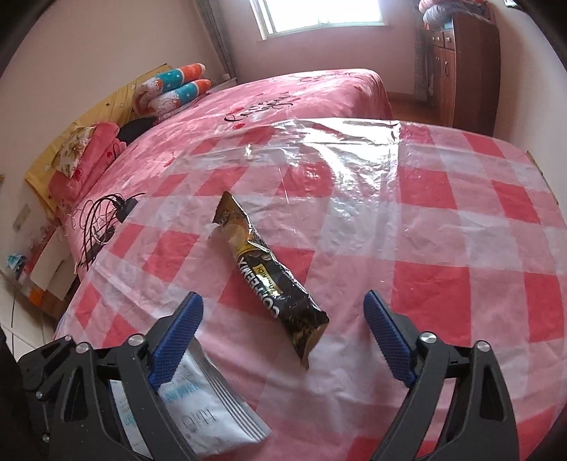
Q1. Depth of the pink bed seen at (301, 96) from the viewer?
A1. The depth is 724 mm.

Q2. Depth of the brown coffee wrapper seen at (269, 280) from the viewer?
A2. The depth is 132 mm.

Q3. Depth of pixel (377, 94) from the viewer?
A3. The depth is 941 mm.

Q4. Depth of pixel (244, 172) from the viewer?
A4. The depth is 250 mm.

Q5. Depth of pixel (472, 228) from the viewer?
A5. The depth is 123 mm.

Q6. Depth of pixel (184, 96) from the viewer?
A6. The depth is 1512 mm.

